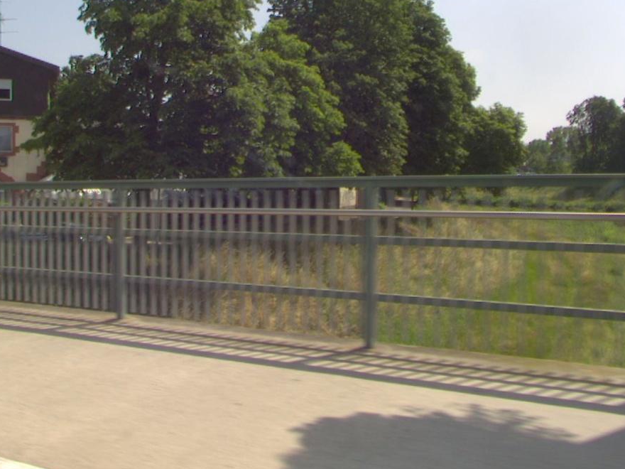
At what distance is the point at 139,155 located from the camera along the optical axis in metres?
22.4

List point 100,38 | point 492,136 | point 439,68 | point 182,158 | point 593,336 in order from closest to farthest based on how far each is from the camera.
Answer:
point 182,158, point 100,38, point 593,336, point 439,68, point 492,136

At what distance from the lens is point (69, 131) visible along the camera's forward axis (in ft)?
84.9

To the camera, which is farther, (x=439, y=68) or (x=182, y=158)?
(x=439, y=68)

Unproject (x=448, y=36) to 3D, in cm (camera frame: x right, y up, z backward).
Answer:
(920, 1305, -4838)

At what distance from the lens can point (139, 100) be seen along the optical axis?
24.8 meters

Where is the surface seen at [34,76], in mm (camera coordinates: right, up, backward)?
(-18330, 9980, -43697)

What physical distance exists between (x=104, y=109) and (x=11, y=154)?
2217 centimetres

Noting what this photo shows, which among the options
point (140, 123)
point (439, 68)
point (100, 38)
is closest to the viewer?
point (140, 123)

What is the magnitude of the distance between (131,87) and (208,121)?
243 inches

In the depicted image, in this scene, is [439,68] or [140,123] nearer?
[140,123]

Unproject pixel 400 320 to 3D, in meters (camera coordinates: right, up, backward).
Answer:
(3.69, -3.47, -30.79)

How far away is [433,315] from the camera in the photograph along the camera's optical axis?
33.4 meters

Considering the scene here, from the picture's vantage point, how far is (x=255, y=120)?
22.9 meters

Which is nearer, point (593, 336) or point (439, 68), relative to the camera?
point (593, 336)

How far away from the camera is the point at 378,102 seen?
40.6m

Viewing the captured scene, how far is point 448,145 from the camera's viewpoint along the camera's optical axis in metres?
49.2

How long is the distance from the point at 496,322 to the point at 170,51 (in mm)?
19109

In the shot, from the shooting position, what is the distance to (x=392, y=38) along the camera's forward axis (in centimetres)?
4018

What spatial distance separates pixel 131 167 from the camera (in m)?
22.3

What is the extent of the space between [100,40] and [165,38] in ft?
22.6

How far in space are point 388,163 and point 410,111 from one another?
270 inches

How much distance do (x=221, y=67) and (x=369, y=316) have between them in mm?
12366
